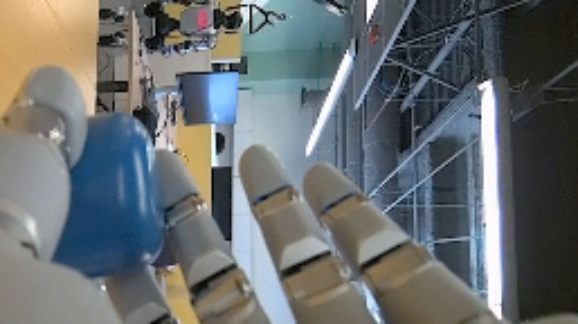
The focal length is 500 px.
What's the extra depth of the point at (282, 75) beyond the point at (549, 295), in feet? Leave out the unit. 5.1
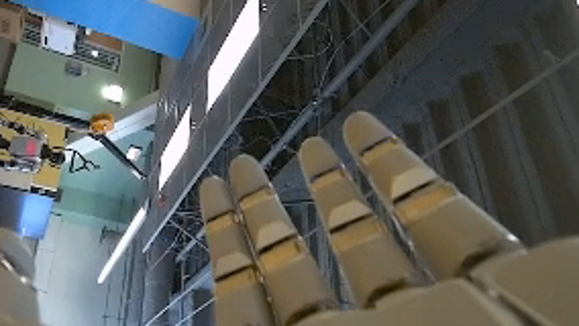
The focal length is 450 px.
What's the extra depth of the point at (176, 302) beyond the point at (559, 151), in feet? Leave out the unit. 8.7
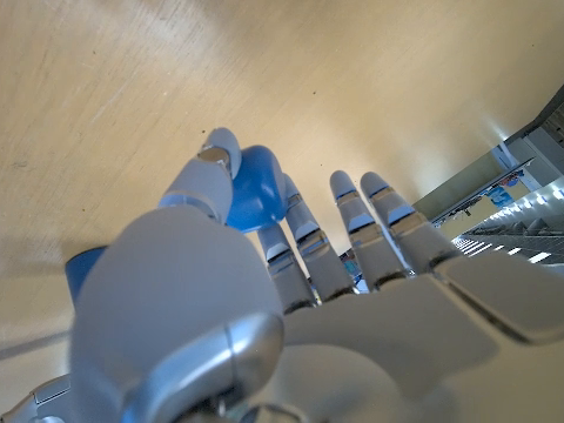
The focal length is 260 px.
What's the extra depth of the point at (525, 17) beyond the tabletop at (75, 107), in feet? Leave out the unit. 0.7
